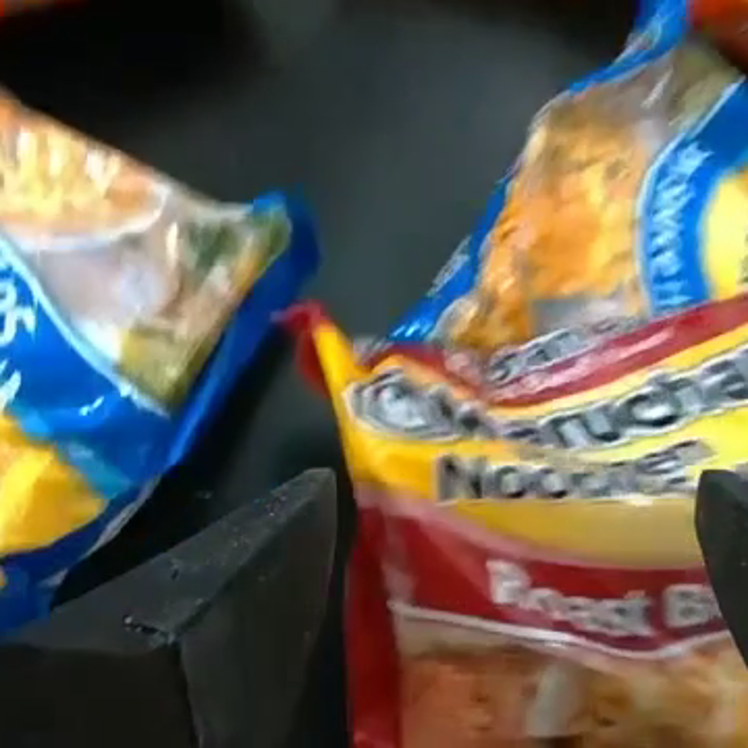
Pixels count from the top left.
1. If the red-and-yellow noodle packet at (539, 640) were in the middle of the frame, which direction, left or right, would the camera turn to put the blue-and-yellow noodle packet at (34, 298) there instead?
left
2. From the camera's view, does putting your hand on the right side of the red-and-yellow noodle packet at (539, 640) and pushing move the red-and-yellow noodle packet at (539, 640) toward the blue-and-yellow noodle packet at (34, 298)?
yes
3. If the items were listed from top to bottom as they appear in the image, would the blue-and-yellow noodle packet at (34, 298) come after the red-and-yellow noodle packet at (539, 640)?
no
